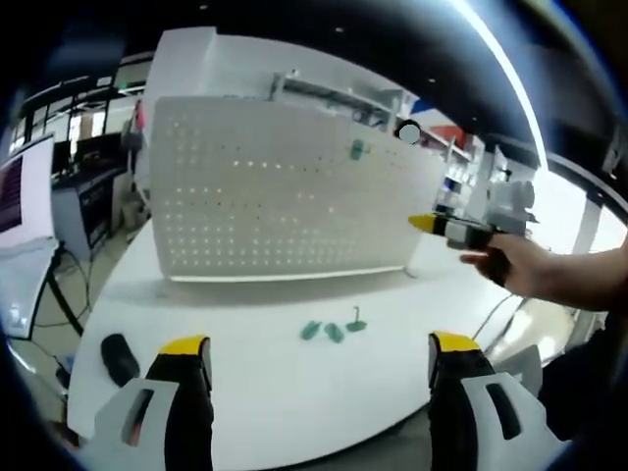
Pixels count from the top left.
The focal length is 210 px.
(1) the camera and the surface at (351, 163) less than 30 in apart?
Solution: Yes.
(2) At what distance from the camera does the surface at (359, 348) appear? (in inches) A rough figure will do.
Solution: About 13 in from the camera.
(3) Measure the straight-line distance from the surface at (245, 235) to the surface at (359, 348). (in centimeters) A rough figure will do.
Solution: Somewhere around 31 cm.
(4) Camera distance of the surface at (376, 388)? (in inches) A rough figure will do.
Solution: 10 in or so.
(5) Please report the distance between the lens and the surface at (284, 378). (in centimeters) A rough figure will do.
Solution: Looks like 26 cm.
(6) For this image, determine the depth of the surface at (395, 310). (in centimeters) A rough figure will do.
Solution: Around 45 cm.
